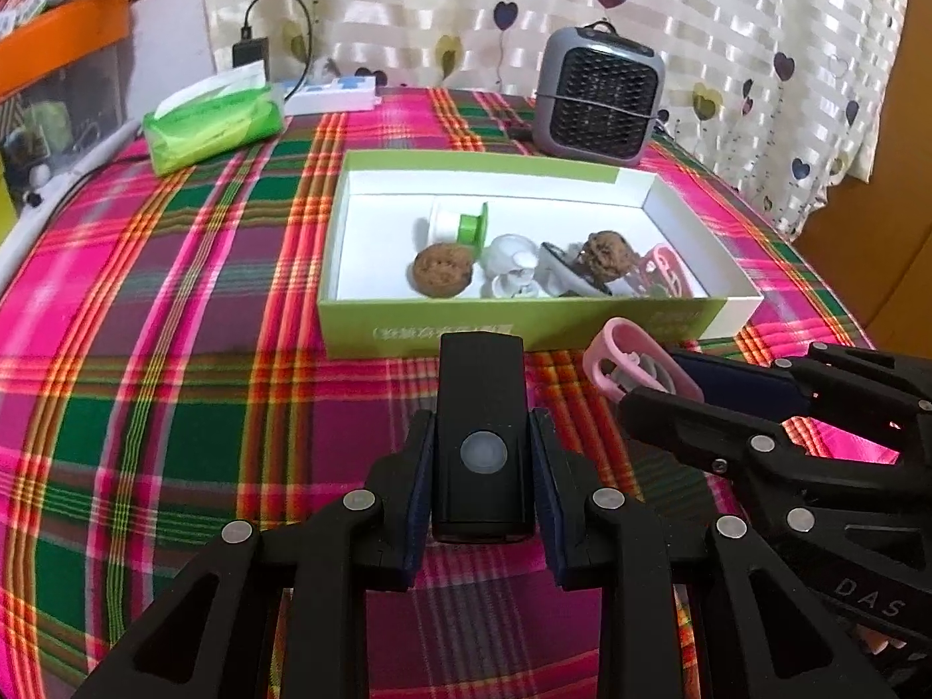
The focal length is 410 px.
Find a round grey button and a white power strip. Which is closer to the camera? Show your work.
Round grey button: pixel (482, 437), depth ≈ 10.9 cm
White power strip: pixel (336, 94), depth ≈ 38.6 cm
Depths: 10.9 < 38.6
Answer: round grey button
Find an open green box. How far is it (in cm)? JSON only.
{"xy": [415, 326], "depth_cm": 16.4}
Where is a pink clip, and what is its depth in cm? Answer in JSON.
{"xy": [621, 354], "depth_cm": 12.7}
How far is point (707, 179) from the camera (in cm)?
44.1
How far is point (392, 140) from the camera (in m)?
0.352
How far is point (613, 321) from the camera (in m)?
0.135
